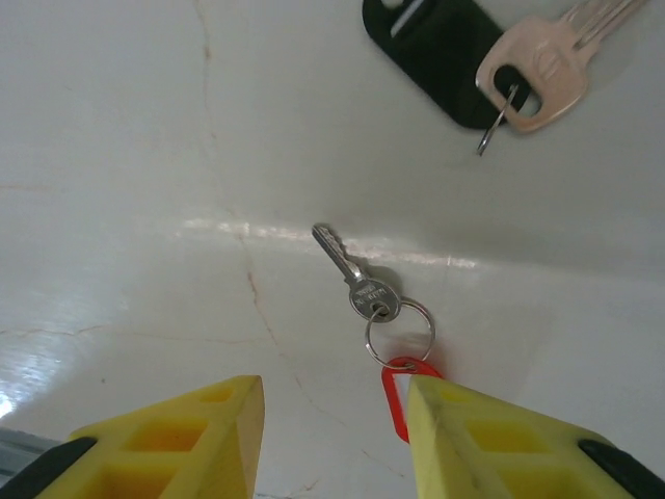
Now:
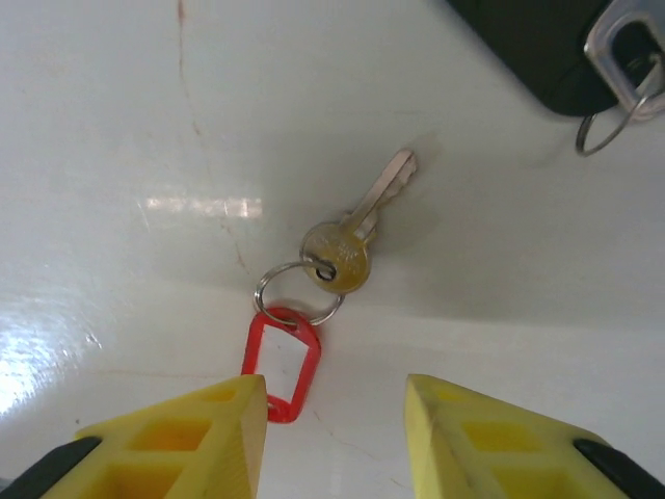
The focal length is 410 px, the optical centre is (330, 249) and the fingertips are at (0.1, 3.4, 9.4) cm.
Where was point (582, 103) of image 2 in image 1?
[479, 119]
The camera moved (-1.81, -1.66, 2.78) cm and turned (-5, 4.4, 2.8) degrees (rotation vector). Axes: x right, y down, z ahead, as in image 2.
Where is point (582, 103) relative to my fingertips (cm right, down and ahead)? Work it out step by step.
In image 1: (479, 119)
Lens distortion: small
Without the rotation = (479, 119) rotated by (5, -4.4, -2.8) degrees = (441, 76)
Disparity in x = 441 - 582 = -141 px
Pixels from centre = 441 - 330 = 111 px
Depth = (focal length * move right - pixels from centre * move ahead) / disparity = (410 * (-1.81) - 111 * 2.78) / (-141) = (-742.1 - 308.58) / (-141) = -1050.68 / (-141) = 7.5 cm
Right of the camera = (x - centre x) * depth / focal length = (582 - 330) * 7.5 / 410 = 4.6 cm
Down from the camera = (y - centre y) * depth / focal length = (103 - 249) * 7.5 / 410 = -2.7 cm
Offset = (right, down, depth) - fingertips = (4.6, -2.7, 7.5) - (0.1, 3.4, 9.4) = (4.5, -6.1, -1.9) cm
Would closing now pinch that exact spot? no
